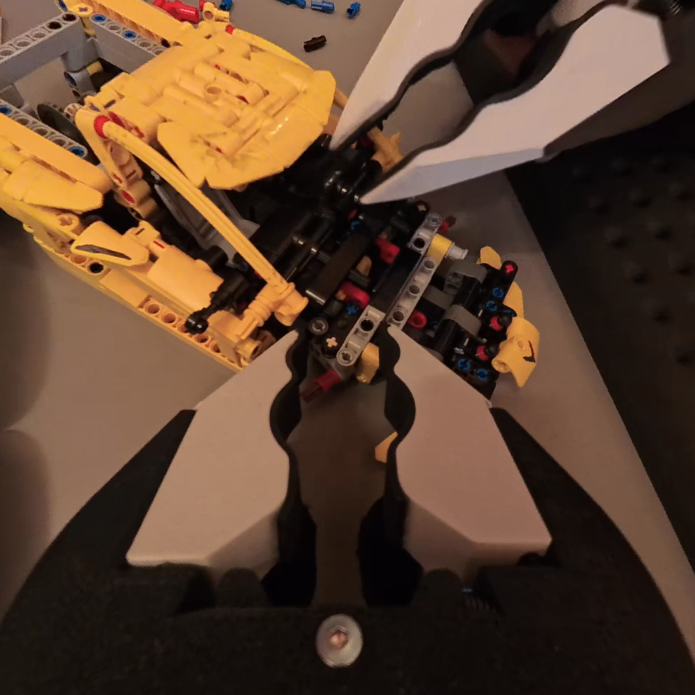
<question>Can you tell if point (233, 497) is closer to the camera than point (424, 57)?
[A] No [B] Yes</question>
<answer>B</answer>
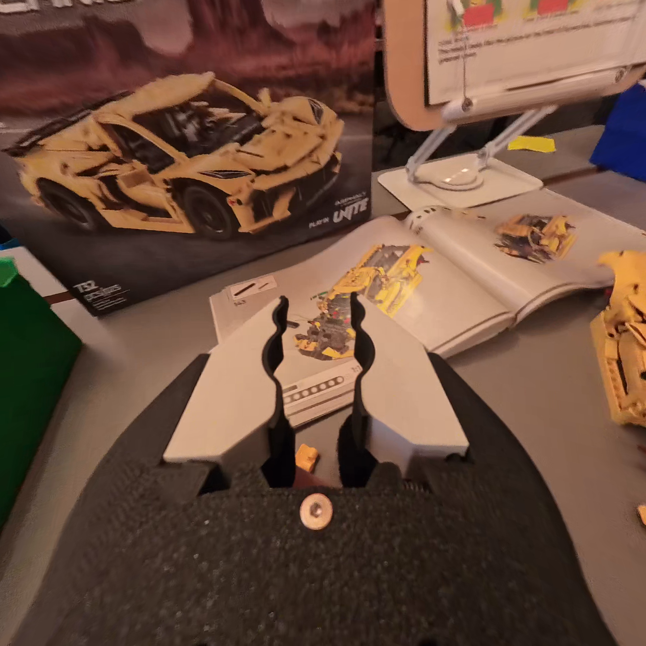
<question>Can you tell if point (454, 437) is closer to the camera than point (466, 66)?
[A] Yes [B] No</question>
<answer>A</answer>
